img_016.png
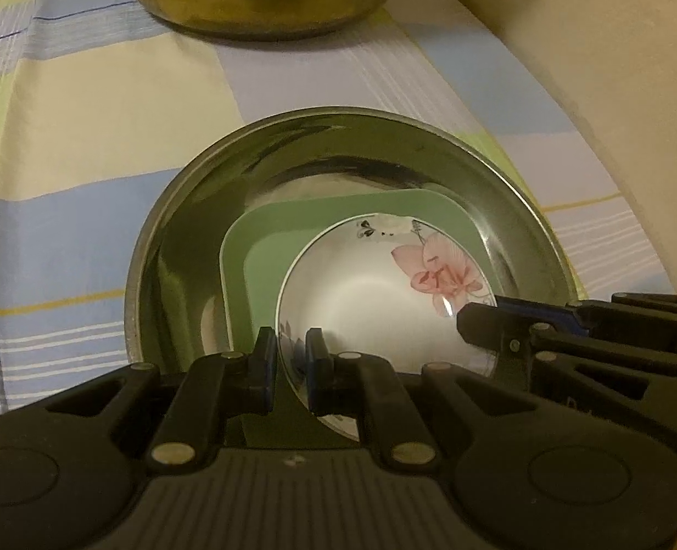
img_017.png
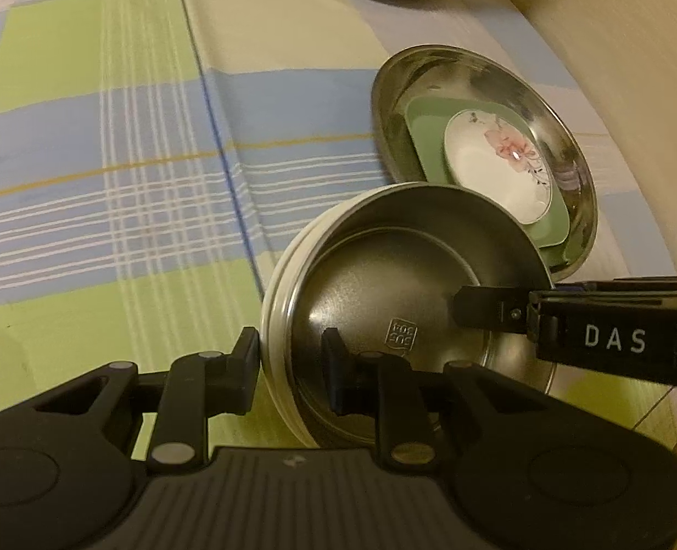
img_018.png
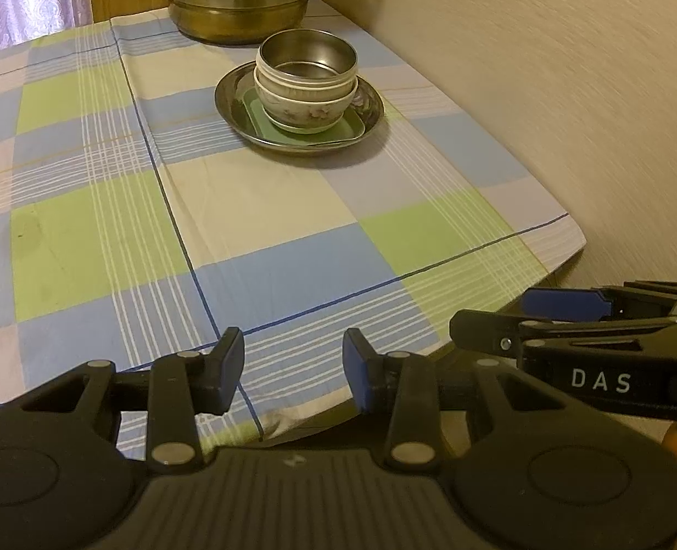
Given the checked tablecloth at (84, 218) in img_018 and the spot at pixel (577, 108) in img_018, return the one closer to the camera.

The checked tablecloth at (84, 218) in img_018 is closest.

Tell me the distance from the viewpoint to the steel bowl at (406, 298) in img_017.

Maybe 185 millimeters.

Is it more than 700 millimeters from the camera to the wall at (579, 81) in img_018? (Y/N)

N

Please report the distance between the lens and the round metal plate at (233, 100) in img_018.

Roughly 471 millimeters from the viewpoint.

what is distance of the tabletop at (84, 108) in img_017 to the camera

Looks like 228 millimeters.

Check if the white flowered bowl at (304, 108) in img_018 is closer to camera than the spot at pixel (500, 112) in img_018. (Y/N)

Y

